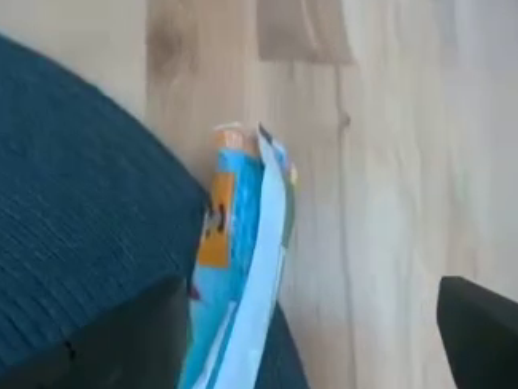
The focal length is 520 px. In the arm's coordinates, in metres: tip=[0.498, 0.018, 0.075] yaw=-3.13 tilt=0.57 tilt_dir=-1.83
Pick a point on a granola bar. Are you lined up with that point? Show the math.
Granola bar: at (230, 284)
Where the gripper would land: (266, 299)
Offset right in the picture ~ -0.011 m
Offset up in the picture ~ 0.004 m
Picture right, in the arm's axes = (cos(yaw), sin(yaw)) = (cos(-3.13), sin(-3.13)) = (-1.000, -0.012)
Picture up, in the arm's axes = (-sin(yaw), cos(yaw)) = (0.012, -1.000)
Move = offset right * picture right + offset up * picture up = -0.011 * (-1.000, -0.012) + 0.004 * (0.012, -1.000) = (0.011, -0.004) m
New position = tip + move = (0.498, 0.018) + (0.011, -0.004) = (0.509, 0.014) m
Length of the move = sqrt(0.011**2 + (-0.004)**2) = 0.012 m
Lined up (within 0.02 m)? 0.012 < 0.02, so yes
